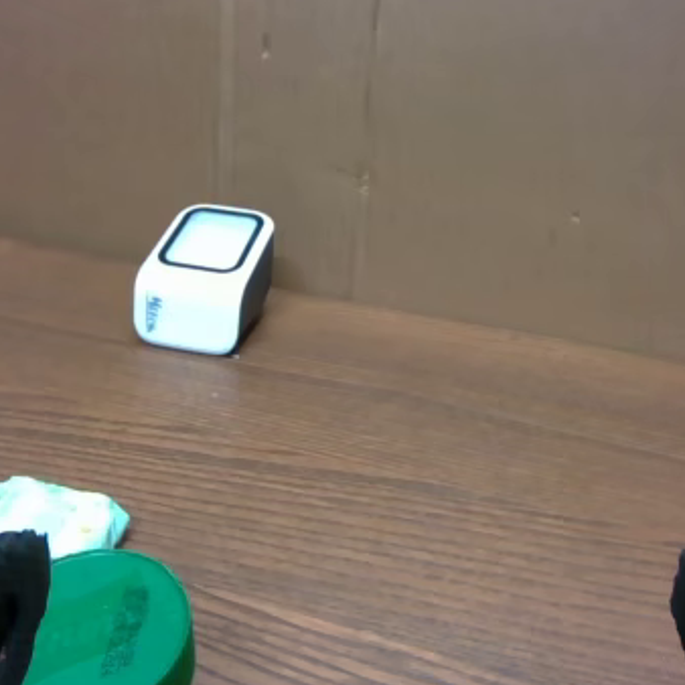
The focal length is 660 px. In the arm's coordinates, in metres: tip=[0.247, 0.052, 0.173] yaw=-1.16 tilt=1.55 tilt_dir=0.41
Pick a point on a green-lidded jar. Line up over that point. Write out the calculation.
Green-lidded jar: pixel (114, 635)
Spot straight below the gripper: below the picture
Error right in the picture ~ -0.066 m
Error up in the picture ~ 0.067 m
Picture right, in the arm's axes = (cos(yaw), sin(yaw)) = (cos(-1.16), sin(-1.16)) = (0.399, -0.917)
Picture up, in the arm's axes = (-sin(yaw), cos(yaw)) = (0.917, 0.399)
Move = error right * picture right + error up * picture up = -0.066 * (0.399, -0.917) + 0.067 * (0.917, 0.399) = (0.035, 0.087) m
New position = tip + move = (0.247, 0.052) + (0.035, 0.087) = (0.282, 0.139) m
Distance to move = sqrt(0.035**2 + 0.087**2) = 0.094 m
Lined up to begin with (within 0.02 m)? 0.094 >= 0.02, so no
